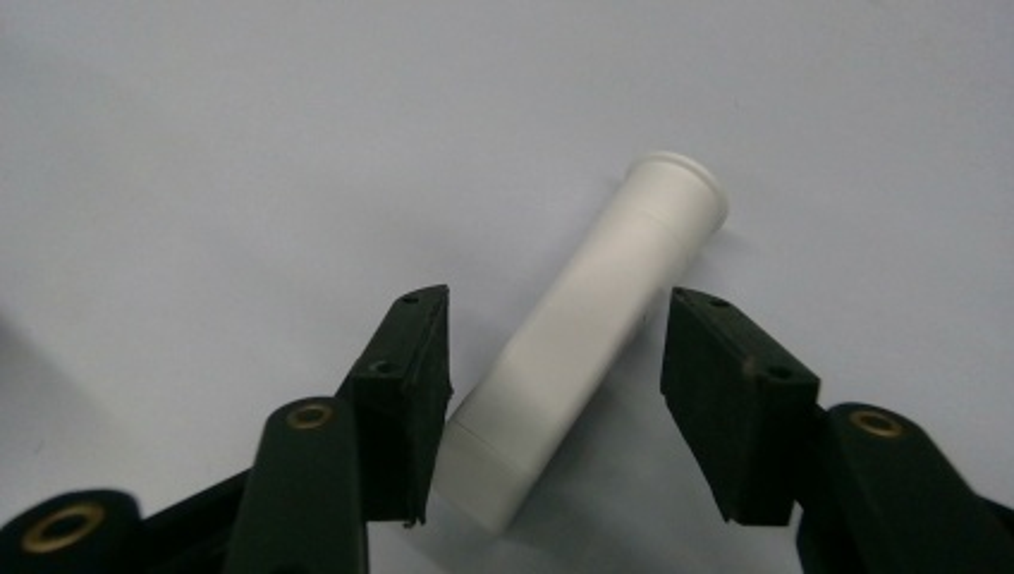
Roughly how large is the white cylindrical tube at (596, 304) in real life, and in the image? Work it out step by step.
Physical span ≈ 8.8 cm
Endpoints: (456, 502), (696, 166)
Span in pixels = √((696 - 456)² + (502 - 166)²) = 413 px
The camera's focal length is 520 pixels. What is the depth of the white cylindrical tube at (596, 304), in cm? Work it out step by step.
Depth = focal length · physical span / span in pixels = 520 · 8.8 / 413 = 11.1 cm
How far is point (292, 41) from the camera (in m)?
0.179
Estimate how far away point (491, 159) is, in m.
0.152
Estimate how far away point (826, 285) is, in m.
0.132
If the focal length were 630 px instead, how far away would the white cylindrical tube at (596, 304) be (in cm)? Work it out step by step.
Depth = focal length · physical span / span in pixels = 630 · 8.8 / 413 = 13.4 cm
